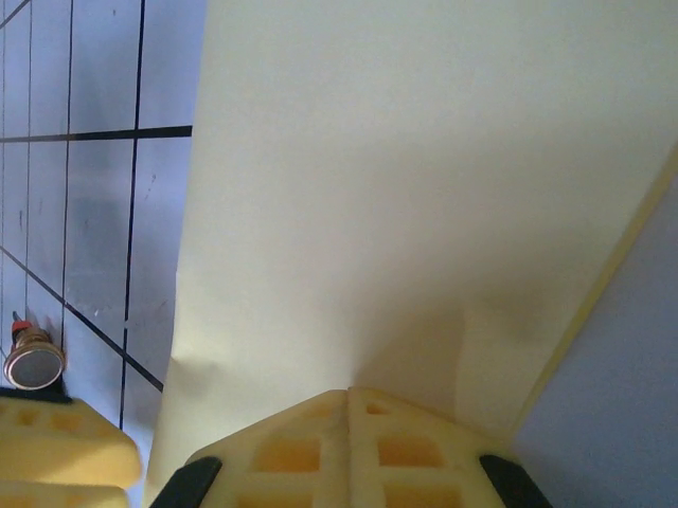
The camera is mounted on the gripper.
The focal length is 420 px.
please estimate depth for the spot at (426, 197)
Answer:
3.3 inches
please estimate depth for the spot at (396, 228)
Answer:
3.5 inches
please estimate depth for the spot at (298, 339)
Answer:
4.4 inches
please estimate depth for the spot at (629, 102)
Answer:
2.4 inches
